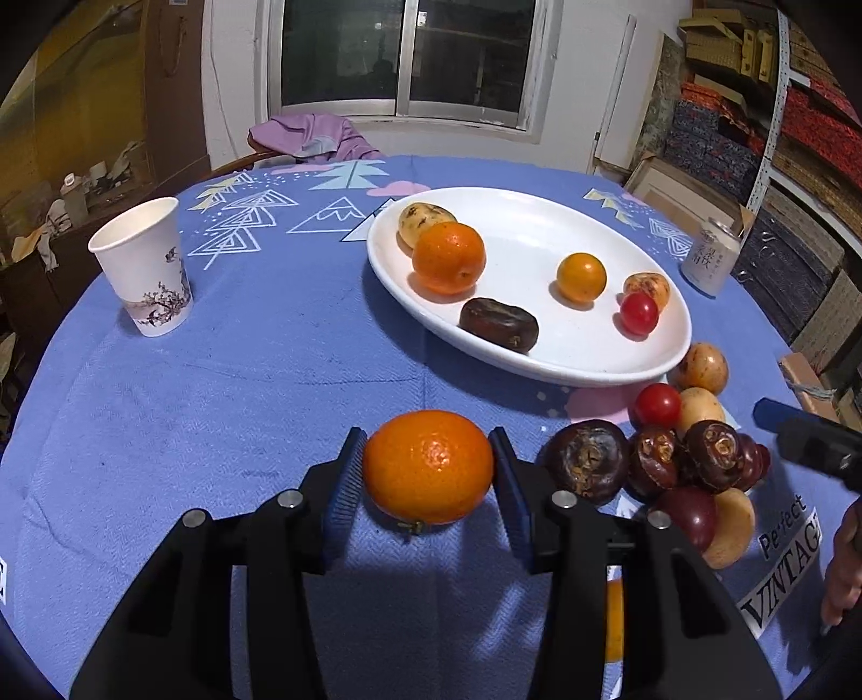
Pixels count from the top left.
Prompt: What would you say the width of the orange @ <428, 463> is, in millimeters? A rough figure will do. Number only.
Response: 43

Prompt: Depth of the red cherry tomato @ <639, 312> from the viewer, in millimeters? A rough figure will do. Number only.
Response: 195

Prompt: Which is nearest the camera out of the white plate @ <528, 236> and the purple cloth @ <312, 134>?
Response: white plate

Prompt: What's the spatial distance between the orange @ <428, 463> and the white plate @ <528, 236>, in millimeters? A rough figure will do. Number only.
Response: 270

